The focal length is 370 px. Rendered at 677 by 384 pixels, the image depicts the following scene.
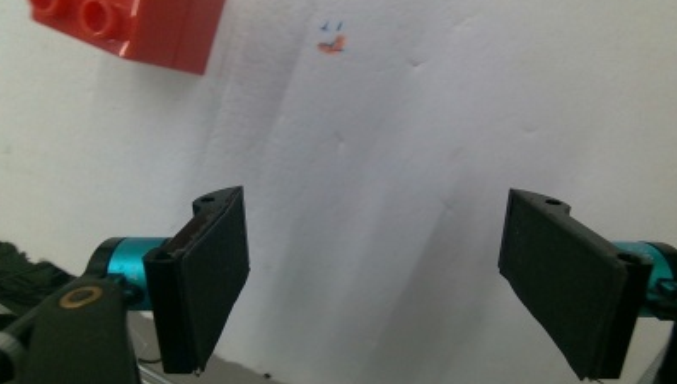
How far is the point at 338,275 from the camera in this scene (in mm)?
138

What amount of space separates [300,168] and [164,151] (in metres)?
0.055

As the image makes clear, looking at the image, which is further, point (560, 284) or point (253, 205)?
point (253, 205)

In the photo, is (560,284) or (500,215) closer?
(560,284)

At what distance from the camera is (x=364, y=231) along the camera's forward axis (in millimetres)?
133

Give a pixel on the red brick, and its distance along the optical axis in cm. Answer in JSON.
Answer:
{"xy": [128, 26], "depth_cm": 9.5}

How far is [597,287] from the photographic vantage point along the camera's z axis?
2.64 inches

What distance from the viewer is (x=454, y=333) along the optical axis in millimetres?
134

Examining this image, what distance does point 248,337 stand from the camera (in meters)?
0.150

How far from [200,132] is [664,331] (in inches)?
6.21

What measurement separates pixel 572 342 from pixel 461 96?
0.077 meters

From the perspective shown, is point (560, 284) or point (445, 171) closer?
point (560, 284)

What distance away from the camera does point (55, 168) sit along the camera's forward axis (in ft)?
0.503

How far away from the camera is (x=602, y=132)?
0.373 feet

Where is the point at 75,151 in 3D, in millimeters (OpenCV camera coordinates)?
(-107, -17, 150)

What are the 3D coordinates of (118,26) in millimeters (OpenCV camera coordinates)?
(-56, -42, 93)

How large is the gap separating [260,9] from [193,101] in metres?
0.041

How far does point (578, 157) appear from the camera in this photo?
116 mm
